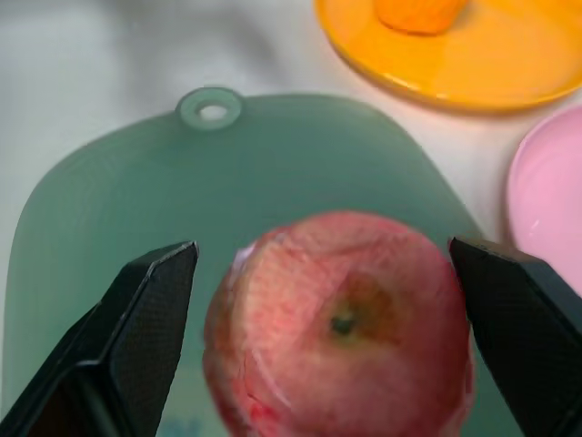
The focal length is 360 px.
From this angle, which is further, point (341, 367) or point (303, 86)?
point (303, 86)

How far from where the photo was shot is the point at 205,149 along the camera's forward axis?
195 mm

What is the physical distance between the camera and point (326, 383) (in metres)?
0.08

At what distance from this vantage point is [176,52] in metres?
0.24

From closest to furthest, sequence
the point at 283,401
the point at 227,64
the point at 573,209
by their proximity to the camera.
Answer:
the point at 283,401 → the point at 573,209 → the point at 227,64

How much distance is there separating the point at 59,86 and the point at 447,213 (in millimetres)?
240

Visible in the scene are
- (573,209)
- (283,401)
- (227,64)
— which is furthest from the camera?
(227,64)

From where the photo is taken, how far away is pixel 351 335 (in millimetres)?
84

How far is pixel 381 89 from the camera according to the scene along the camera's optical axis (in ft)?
0.76

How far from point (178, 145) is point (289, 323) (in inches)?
5.63

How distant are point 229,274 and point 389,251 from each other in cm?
4.4

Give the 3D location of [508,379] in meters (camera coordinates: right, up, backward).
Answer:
(0.045, -0.032, -0.071)

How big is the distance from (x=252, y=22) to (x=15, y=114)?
0.17 m

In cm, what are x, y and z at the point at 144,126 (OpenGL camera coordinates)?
(-8.1, 5.2, -20.3)

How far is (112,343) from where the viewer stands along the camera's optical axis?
2.27 inches

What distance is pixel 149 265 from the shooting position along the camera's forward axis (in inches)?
2.87

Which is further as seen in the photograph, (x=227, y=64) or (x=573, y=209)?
(x=227, y=64)

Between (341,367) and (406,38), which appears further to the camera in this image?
(406,38)

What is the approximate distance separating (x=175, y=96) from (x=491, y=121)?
195mm

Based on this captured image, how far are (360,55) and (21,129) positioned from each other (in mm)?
215

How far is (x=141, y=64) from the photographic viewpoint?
23.3 cm

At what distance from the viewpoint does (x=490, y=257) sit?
0.08 metres

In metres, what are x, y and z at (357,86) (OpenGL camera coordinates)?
(0.046, 0.085, -0.232)
